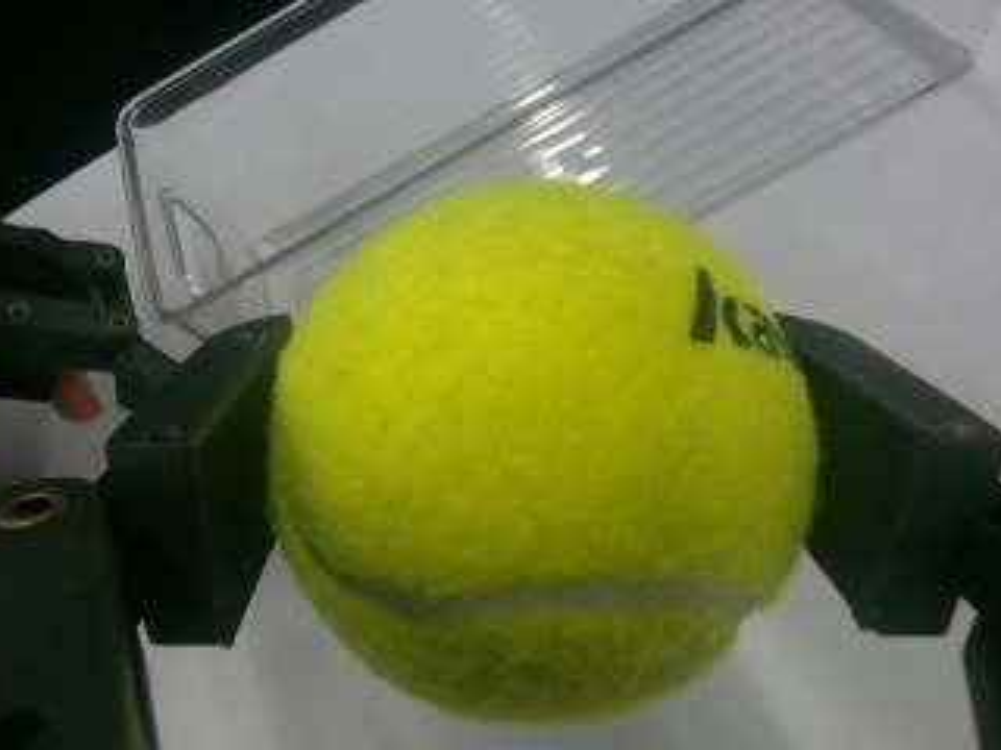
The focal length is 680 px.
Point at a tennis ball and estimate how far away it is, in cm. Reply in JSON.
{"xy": [542, 460], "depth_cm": 6.3}
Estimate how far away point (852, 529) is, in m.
0.081
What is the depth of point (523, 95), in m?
0.274
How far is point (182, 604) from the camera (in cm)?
7.5
